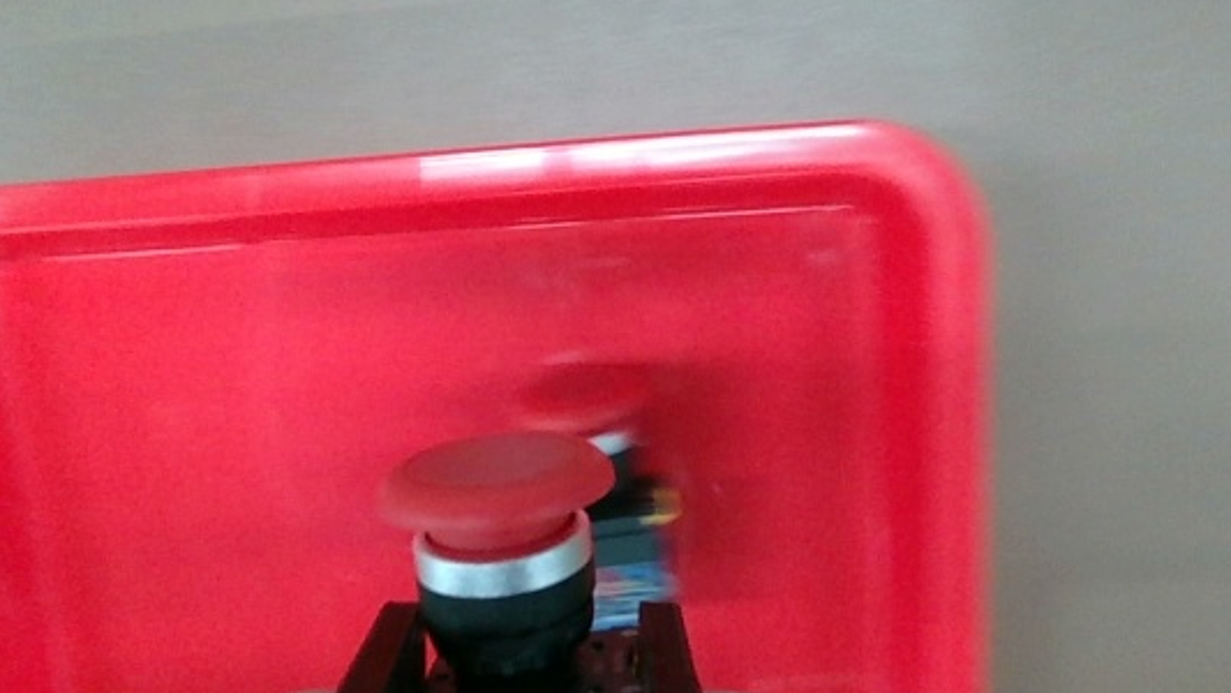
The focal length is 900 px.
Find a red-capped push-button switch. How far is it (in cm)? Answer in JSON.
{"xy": [504, 513], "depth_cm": 14.3}
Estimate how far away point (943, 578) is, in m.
0.260
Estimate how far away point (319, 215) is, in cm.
25.9
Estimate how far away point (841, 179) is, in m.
0.247
